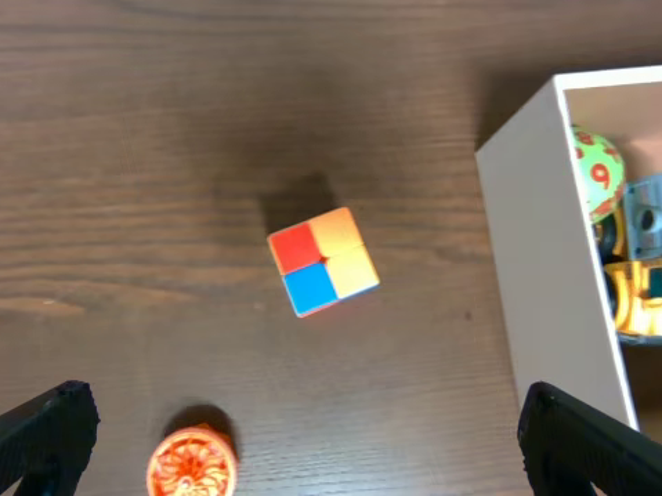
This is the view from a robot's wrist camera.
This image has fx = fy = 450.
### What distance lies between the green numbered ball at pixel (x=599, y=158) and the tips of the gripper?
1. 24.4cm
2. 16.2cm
1

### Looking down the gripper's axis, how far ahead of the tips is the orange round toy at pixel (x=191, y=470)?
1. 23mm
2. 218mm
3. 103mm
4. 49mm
3

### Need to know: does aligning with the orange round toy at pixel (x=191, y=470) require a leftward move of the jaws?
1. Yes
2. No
1

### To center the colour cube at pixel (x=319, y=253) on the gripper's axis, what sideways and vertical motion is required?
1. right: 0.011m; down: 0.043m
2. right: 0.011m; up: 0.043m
1

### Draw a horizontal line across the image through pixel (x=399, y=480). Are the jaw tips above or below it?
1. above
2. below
1

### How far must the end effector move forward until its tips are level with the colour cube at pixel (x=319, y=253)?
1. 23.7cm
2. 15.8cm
2

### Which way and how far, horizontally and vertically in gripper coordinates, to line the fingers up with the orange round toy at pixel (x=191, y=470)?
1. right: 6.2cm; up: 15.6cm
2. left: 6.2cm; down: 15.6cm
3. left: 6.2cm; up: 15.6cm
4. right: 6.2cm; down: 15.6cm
2

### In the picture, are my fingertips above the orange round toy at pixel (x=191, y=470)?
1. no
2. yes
2

